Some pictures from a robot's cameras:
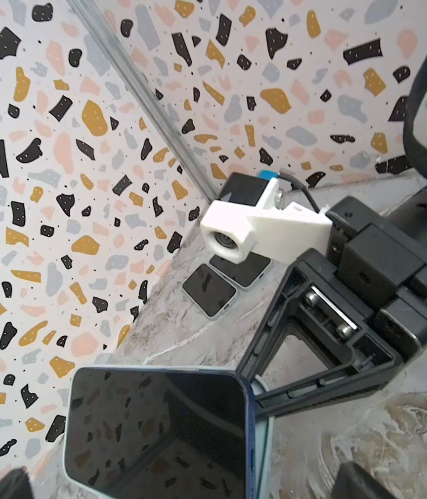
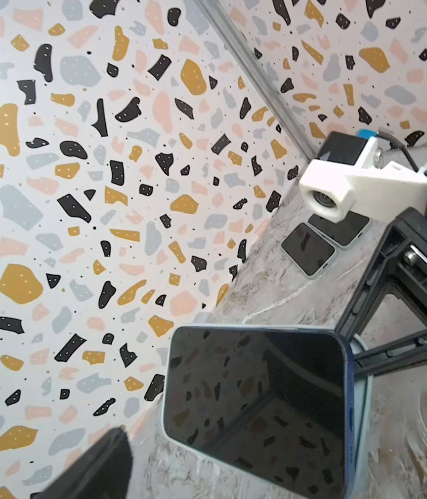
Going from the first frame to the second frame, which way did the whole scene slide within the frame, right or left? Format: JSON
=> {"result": "right"}
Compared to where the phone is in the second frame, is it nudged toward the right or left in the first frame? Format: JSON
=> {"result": "left"}
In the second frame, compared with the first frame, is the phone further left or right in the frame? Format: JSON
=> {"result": "right"}
